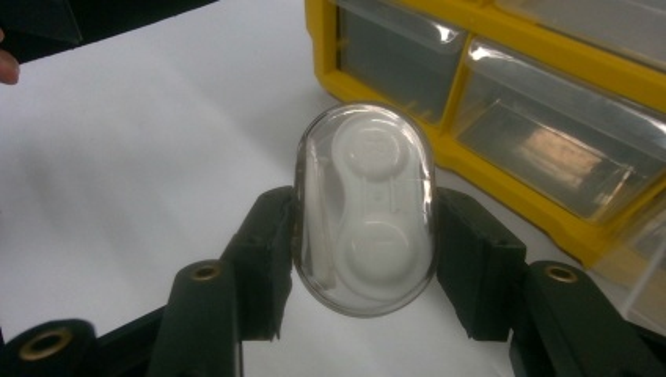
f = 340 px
Prompt: How far from the camera would you say point [662, 165] is?
(1) 0.168 metres
(2) 0.092 metres
(3) 0.050 metres
Response: 1

Prompt: What is the distance between the camera and point [161, 300]?
(1) 0.133 metres
(2) 0.054 metres
(3) 0.210 metres
(4) 0.085 metres
Response: 3

Prompt: What distance separates point [492, 277] from the camera?
(1) 0.031 metres
(2) 0.067 metres
(3) 0.015 metres
Response: 2

